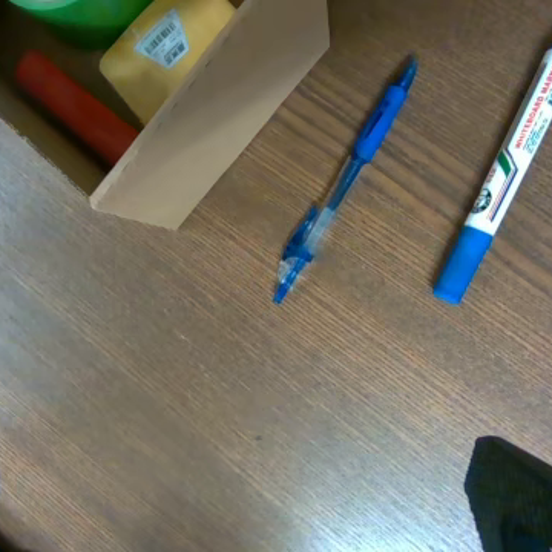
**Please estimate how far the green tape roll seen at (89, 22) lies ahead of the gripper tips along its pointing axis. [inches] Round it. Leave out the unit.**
9

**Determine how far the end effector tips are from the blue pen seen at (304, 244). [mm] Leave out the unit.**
186

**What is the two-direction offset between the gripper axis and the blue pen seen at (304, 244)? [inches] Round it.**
right by 1, down by 1

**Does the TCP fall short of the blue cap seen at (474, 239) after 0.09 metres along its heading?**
Yes

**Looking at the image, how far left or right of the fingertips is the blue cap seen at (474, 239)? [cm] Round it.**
right by 12

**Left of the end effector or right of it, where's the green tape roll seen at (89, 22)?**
left

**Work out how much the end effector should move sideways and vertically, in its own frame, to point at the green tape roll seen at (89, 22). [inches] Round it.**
left by 3, up by 3

